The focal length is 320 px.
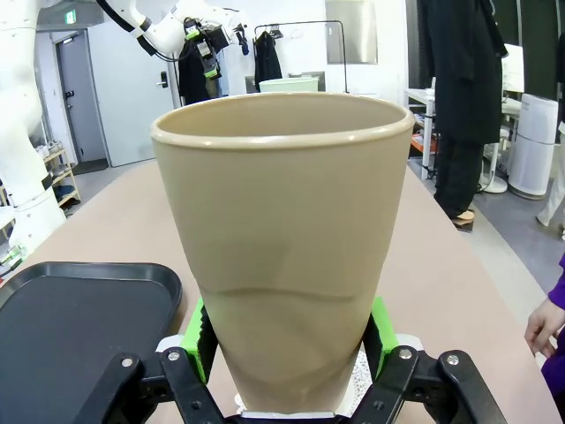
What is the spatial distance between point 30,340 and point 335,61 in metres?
3.908

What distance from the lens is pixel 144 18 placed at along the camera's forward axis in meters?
0.637

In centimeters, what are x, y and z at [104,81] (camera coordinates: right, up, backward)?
(-234.4, 177.7, -338.1)

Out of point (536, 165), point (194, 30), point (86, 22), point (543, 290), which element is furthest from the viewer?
point (86, 22)

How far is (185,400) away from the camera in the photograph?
76mm

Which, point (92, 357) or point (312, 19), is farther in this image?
point (312, 19)

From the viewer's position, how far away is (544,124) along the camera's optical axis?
183.1 centimetres

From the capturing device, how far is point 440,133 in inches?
69.63

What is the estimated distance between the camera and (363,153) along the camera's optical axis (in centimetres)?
6.3

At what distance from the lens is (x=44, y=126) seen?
2712 mm

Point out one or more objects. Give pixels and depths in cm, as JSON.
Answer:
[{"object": "tan cup", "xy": [282, 239], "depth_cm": 7.0}]

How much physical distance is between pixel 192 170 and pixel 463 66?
1839 millimetres

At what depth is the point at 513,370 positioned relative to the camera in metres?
0.171

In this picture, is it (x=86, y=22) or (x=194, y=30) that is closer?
(x=194, y=30)

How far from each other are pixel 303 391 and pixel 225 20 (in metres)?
0.765

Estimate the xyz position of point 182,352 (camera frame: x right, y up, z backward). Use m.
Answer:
(-0.035, -0.043, -0.096)

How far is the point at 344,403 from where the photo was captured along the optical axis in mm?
177

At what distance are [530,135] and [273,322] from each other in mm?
2776
